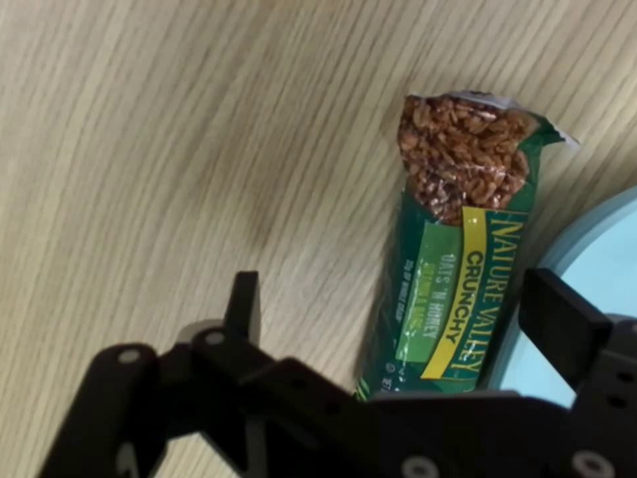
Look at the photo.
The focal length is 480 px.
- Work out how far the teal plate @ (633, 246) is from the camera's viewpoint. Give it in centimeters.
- 18.9 cm
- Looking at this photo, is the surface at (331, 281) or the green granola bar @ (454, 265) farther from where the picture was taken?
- The surface at (331, 281)
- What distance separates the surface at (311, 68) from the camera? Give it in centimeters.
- 16.4 cm
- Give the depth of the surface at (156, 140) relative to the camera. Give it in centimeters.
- 16.9 cm
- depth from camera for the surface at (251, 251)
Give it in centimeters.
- 18.5 cm
